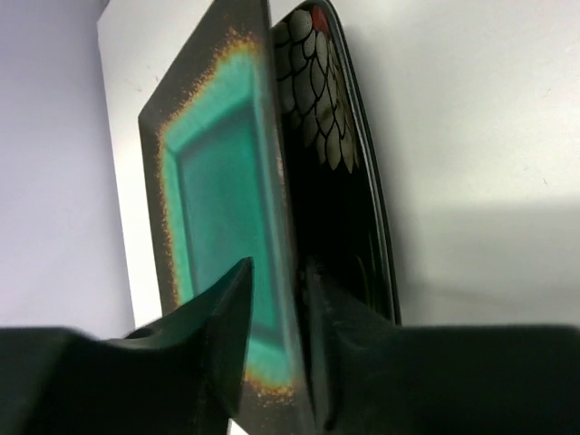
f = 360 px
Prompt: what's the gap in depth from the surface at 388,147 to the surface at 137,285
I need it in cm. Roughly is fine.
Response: 32

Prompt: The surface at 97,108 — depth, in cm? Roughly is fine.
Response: 52

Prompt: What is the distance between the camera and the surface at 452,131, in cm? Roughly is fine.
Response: 15

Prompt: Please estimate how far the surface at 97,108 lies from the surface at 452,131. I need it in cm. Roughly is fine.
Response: 52

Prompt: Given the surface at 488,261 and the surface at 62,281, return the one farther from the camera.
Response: surface at 62,281

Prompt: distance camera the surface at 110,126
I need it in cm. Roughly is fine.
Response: 52

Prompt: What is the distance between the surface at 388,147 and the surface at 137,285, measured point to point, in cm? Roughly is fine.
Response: 43

